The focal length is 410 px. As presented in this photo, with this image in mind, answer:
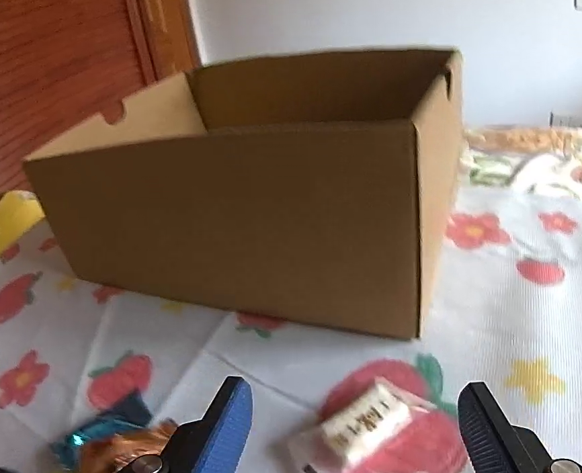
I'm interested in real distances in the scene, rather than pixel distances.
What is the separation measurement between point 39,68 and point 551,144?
129.0 centimetres

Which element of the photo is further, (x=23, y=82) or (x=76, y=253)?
(x=23, y=82)

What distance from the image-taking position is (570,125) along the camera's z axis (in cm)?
153.3

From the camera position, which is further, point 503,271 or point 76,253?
point 76,253

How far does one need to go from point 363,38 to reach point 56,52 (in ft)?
4.494

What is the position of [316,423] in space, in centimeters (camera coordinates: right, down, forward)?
(1.1, 9.0, 18.5)

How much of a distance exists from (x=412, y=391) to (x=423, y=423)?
0.020 m

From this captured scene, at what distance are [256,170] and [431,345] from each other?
0.129 m

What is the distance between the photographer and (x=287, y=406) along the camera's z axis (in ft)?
0.646

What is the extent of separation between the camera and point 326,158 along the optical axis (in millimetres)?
171

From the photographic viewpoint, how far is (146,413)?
0.194 meters

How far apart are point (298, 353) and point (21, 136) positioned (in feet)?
2.924

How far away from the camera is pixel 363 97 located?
1.227 ft

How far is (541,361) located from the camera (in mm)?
182

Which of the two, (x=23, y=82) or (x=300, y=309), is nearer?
(x=300, y=309)

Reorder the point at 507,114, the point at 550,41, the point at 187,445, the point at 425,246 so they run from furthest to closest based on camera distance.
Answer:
the point at 507,114, the point at 550,41, the point at 425,246, the point at 187,445

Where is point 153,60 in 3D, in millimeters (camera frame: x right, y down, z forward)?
(-427, -533, 1127)

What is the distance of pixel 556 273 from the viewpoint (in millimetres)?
232

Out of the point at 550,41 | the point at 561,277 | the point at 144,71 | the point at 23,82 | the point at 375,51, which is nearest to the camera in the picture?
the point at 561,277

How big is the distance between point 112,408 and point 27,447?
0.230 ft

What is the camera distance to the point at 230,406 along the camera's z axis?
9.9 centimetres

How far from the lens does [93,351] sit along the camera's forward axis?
0.260 meters

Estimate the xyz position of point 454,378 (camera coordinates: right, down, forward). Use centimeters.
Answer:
(8.2, 7.1, 18.8)
